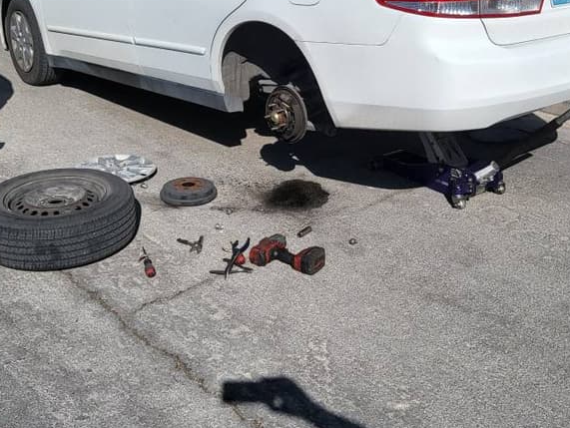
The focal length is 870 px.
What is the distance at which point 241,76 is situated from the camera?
16.2 feet

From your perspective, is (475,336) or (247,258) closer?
(475,336)

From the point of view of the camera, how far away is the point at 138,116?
6333 mm

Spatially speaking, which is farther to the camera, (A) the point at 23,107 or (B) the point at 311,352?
(A) the point at 23,107

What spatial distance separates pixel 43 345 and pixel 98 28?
2.88 meters

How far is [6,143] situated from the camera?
19.0 feet

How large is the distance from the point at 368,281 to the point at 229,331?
73cm

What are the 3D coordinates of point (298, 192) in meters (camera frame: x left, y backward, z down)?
(-0.08, -4.95, -0.13)

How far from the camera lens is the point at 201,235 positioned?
443 centimetres

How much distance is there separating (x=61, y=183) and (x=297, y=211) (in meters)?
1.23

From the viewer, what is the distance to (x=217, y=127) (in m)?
6.08

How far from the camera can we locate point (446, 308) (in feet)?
12.3

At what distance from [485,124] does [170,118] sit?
2903mm

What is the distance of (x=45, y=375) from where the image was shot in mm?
3352

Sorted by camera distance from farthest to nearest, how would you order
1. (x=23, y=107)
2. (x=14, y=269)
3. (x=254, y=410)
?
(x=23, y=107) > (x=14, y=269) > (x=254, y=410)

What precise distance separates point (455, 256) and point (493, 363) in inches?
35.8

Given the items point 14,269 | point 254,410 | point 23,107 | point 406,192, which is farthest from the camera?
point 23,107

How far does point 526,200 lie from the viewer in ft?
15.7

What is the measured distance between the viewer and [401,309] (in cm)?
374

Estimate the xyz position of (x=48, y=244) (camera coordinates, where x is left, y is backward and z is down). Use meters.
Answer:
(1.06, -4.01, 0.13)

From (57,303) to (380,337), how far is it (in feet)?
4.60

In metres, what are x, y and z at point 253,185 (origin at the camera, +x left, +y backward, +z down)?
(0.18, -5.07, -0.17)

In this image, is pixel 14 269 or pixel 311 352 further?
pixel 14 269
